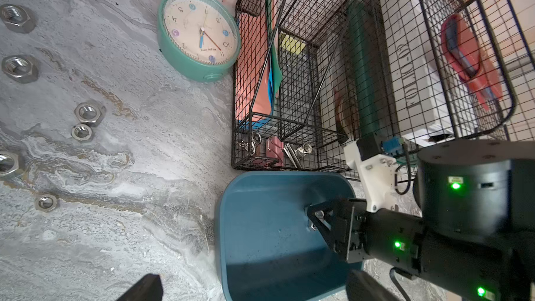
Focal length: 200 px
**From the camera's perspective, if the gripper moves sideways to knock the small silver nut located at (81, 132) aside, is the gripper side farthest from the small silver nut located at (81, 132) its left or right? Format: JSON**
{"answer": "right"}

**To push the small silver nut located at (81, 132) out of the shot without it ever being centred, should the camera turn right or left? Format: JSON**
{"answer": "right"}

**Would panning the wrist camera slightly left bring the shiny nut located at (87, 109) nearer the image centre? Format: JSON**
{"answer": "yes"}

